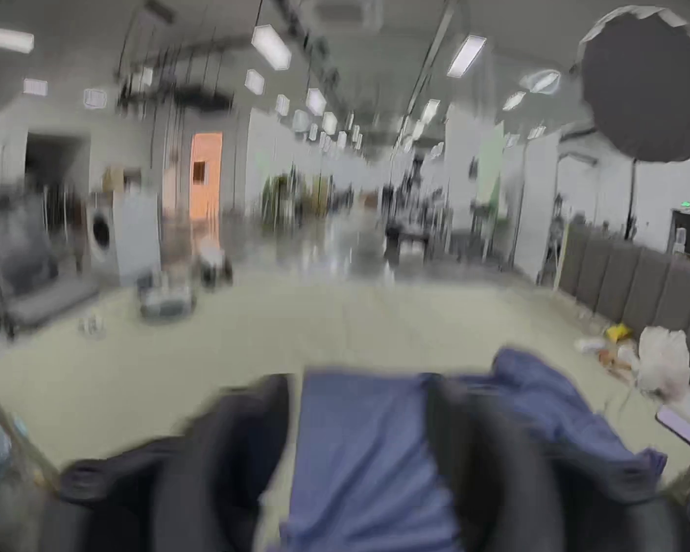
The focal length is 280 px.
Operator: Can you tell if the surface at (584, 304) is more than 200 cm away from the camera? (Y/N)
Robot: N
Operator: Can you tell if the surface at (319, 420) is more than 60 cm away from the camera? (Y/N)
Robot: N
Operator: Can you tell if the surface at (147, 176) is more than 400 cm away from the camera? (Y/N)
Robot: Y
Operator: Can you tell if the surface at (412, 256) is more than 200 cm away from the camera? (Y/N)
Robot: Y
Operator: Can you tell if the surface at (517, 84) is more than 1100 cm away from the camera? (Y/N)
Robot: N
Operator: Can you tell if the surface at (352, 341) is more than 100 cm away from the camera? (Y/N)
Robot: N
